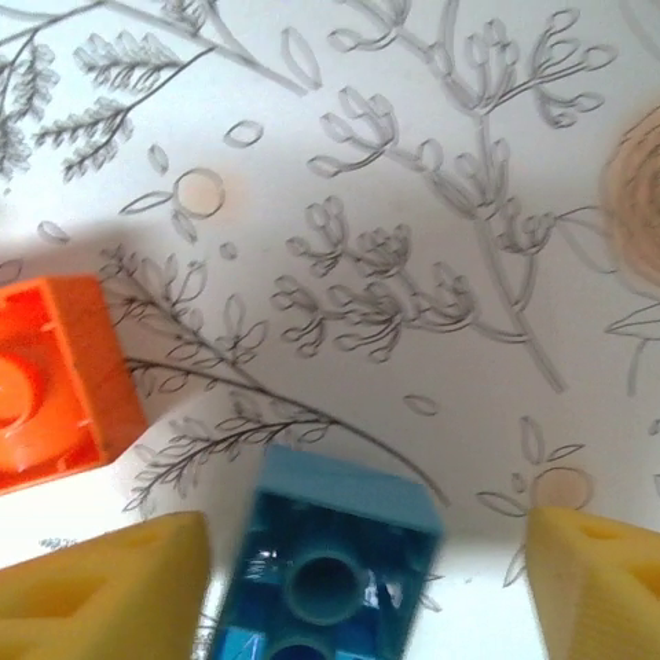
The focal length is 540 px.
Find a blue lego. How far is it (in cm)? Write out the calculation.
Pixel: (340, 542)
Opposite edges: (241, 550), (418, 600)
Apparent span = √((418 − 241)² + (600 − 550)²) = 184 px
Physical span ≈ 3.0 cm
Depth = focal length × physical span / apparent span = 540 × 3.0 / 184 = 8.8 cm
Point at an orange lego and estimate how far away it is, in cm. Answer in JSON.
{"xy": [29, 398], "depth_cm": 8.6}
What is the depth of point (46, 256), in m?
0.099
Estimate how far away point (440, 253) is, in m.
0.104
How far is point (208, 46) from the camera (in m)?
0.097
